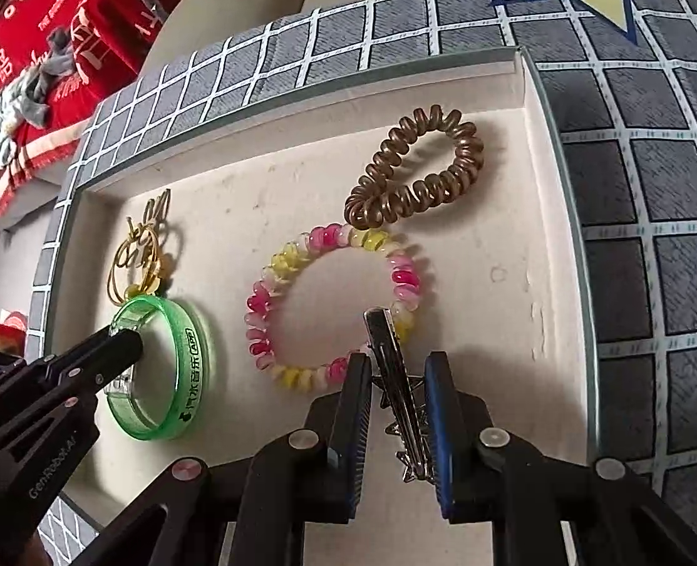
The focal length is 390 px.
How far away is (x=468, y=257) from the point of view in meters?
0.134

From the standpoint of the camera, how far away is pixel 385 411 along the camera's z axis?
13.2 centimetres

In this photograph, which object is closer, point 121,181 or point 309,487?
point 309,487

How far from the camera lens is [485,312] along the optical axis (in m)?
0.127

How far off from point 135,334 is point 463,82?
0.200 m

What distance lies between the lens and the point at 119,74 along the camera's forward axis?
623 millimetres

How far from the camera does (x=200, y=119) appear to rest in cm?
23.5

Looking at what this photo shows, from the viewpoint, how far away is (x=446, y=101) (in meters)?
0.142

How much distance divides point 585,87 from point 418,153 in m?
0.084

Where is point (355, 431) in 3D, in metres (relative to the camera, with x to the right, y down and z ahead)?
(0.001, 0.033, 0.080)

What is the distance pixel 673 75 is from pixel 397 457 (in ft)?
0.690

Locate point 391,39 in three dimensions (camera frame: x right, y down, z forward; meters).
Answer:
(0.021, -0.136, 0.185)

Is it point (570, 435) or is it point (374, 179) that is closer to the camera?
point (570, 435)

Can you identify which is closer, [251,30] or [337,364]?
[337,364]

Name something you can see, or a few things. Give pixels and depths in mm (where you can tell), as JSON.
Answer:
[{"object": "pink bead bracelet", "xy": [337, 308]}, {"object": "silver hair clip", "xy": [389, 361], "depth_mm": 124}]

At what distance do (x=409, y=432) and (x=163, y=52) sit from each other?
1.770 ft

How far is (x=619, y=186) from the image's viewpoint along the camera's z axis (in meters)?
0.118

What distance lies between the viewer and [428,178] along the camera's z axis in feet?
0.445
